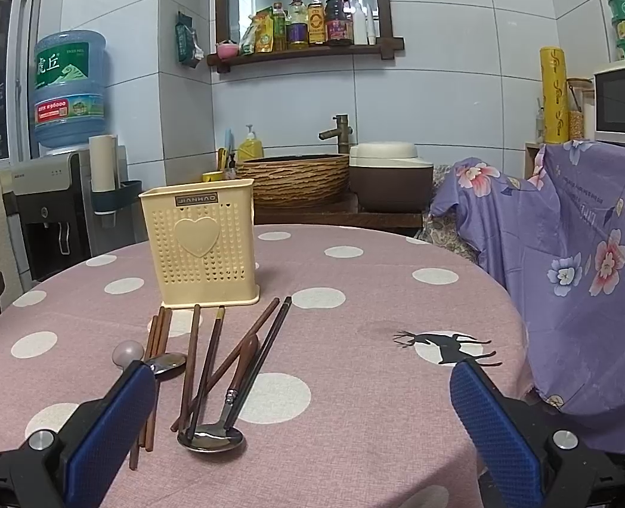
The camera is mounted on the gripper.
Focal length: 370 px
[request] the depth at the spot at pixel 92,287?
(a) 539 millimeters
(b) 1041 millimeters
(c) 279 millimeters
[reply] a
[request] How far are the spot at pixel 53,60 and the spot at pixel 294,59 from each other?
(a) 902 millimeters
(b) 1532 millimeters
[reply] a
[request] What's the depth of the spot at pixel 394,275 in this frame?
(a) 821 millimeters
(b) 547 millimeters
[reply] b
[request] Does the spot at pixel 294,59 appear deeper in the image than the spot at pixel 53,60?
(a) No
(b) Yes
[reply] b
